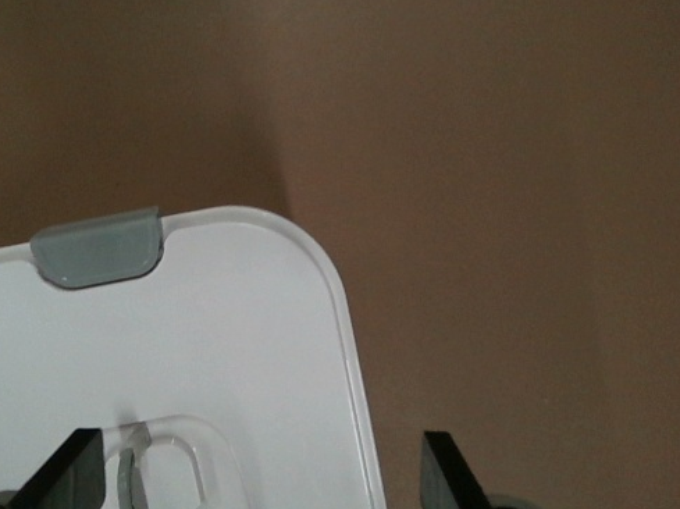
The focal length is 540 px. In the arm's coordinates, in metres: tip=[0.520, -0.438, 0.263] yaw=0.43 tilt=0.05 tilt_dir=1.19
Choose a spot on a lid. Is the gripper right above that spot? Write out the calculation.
Lid: at (225, 351)
Spot straight below the gripper: (269, 364)
Error right in the image ≈ -0.023 m
Error up in the image ≈ 0.007 m
Image right, in the arm's axes = (cos(yaw), sin(yaw)) = (cos(0.43), sin(0.43)) = (0.909, 0.417)
Image up, in the arm's axes = (-sin(yaw), cos(yaw)) = (-0.417, 0.909)
Move = error right × image right + error up × image up = -0.023 × (0.909, 0.417) + 0.007 × (-0.417, 0.909) = (-0.024, -0.003) m
Target = tip + move = (0.520, -0.438) + (-0.024, -0.003) = (0.496, -0.441) m
Distance to move = √((-0.024)² + (-0.003)²) = 0.024 m
Lined up (within 0.02 m)? 0.024 ≥ 0.02, so no
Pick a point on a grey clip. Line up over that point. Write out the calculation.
Grey clip: at (111, 249)
Spot straight below the gripper: (269, 364)
Error right in the image ≈ -0.078 m
Error up in the image ≈ 0.061 m
Image right, in the arm's axes = (cos(yaw), sin(yaw)) = (cos(0.43), sin(0.43)) = (0.909, 0.417)
Image up, in the arm's axes = (-sin(yaw), cos(yaw)) = (-0.417, 0.909)
Move = error right × image right + error up × image up = -0.078 × (0.909, 0.417) + 0.061 × (-0.417, 0.909) = (-0.096, 0.023) m
Target = tip + move = (0.520, -0.438) + (-0.096, 0.023) = (0.424, -0.415) m
Distance to move = √((-0.096)² + 0.023²) = 0.099 m
Lined up before the move (within 0.02 m)? 0.099 ≥ 0.02, so no
